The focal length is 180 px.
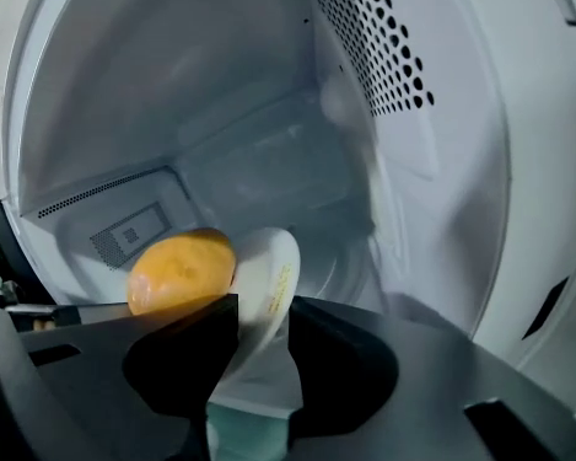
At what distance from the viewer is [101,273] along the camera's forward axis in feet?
0.561

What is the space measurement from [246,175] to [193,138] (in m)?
0.103

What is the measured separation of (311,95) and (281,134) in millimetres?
69

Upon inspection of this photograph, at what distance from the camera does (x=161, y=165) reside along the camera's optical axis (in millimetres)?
265

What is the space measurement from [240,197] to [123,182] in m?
0.190

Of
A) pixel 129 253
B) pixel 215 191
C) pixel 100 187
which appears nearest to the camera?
pixel 100 187

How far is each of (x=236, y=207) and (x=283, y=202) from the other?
8.8 cm

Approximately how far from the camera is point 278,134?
0.811 feet

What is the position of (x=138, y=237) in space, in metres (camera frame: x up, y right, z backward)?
(-0.018, -0.227, -0.233)

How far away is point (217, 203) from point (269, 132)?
16.3 cm

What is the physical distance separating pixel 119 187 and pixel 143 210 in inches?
2.21

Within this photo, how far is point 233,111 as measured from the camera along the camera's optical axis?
20.6 centimetres

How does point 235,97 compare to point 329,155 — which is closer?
point 235,97

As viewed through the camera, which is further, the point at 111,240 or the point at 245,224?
the point at 245,224

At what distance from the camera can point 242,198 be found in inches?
12.36

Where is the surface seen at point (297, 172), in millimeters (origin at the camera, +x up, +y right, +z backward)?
(88, 16, -275)

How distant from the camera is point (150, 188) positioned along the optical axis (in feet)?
0.835

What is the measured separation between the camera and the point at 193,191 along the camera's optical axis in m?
0.317

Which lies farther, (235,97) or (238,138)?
(238,138)

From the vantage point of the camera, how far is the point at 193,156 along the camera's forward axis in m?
0.283

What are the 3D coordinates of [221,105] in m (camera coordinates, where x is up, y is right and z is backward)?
(0.147, -0.077, -0.179)

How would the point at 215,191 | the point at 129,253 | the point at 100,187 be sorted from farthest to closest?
the point at 215,191
the point at 129,253
the point at 100,187

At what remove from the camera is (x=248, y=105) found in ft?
0.667
